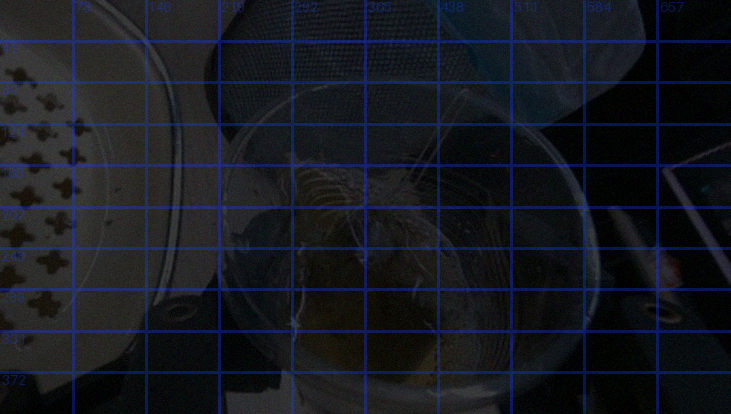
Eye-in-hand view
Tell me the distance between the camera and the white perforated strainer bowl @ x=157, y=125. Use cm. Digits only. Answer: 14.1
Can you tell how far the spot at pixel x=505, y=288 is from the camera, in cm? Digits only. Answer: 11.3
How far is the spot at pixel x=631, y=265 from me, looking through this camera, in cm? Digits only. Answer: 173.5
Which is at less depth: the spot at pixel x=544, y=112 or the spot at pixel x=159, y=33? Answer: spot at pixel x=544, y=112
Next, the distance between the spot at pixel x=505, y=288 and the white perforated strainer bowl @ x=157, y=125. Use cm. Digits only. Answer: 12.5
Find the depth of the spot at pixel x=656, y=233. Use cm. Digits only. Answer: 185.7
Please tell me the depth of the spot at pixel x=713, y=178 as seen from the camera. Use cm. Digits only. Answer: 172.3
